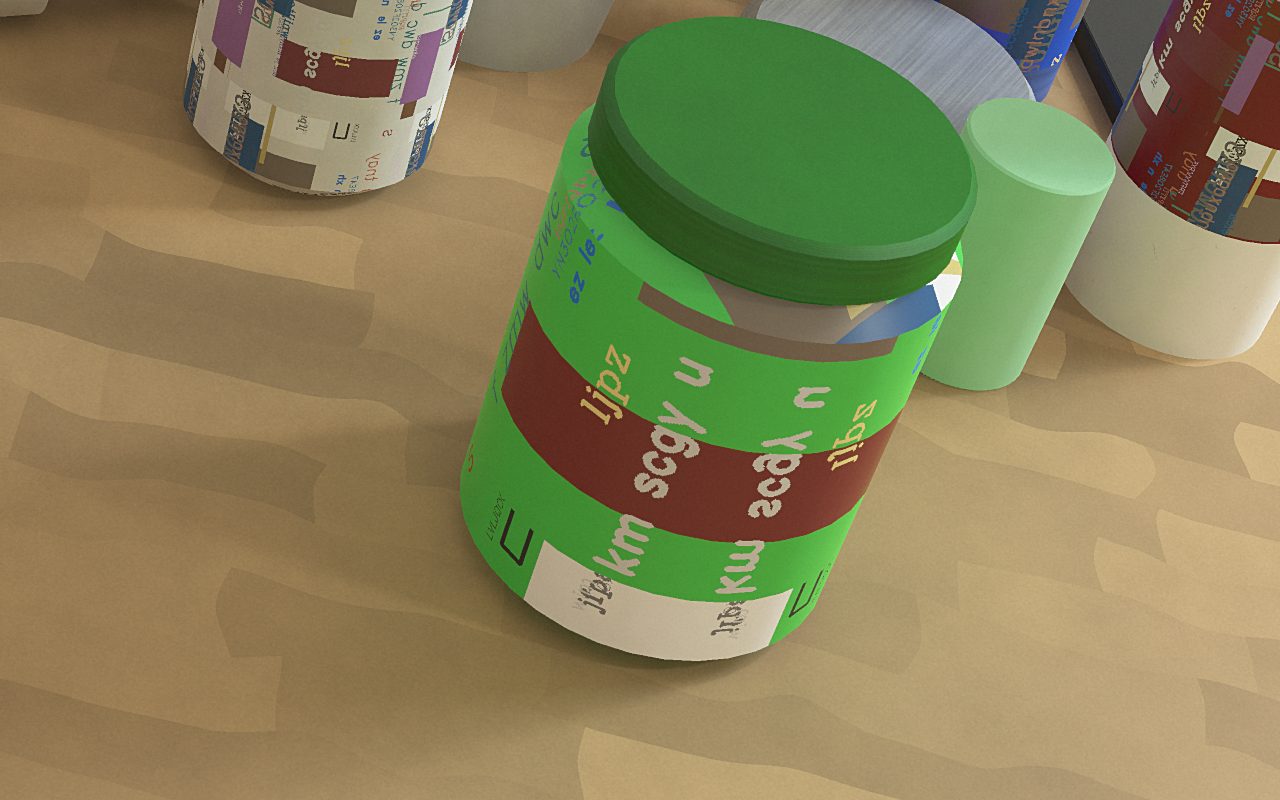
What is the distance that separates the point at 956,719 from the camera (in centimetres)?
59.8

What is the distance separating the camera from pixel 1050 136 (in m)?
0.665

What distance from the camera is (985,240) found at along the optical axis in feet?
2.164

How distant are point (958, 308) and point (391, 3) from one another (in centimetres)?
15.7

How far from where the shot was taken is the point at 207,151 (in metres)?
0.676

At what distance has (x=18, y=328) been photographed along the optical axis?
1.999 feet

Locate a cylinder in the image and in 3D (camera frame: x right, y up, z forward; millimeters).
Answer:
[1017,236], at (90, 39, 656)

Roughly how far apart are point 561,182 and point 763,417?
6.2 centimetres

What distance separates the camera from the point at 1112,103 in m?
0.803

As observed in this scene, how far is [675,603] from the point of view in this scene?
0.567 metres

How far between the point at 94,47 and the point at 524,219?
11.8 cm

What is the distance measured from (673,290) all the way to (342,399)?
0.126 metres

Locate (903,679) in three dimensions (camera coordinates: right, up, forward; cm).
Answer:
(5.8, -6.2, 60.3)

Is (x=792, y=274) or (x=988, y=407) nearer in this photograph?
(x=792, y=274)

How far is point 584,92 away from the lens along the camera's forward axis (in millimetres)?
741

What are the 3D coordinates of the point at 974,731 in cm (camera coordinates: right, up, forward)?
(7.3, -7.2, 59.6)

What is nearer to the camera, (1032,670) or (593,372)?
(593,372)

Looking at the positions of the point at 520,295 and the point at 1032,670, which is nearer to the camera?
the point at 520,295
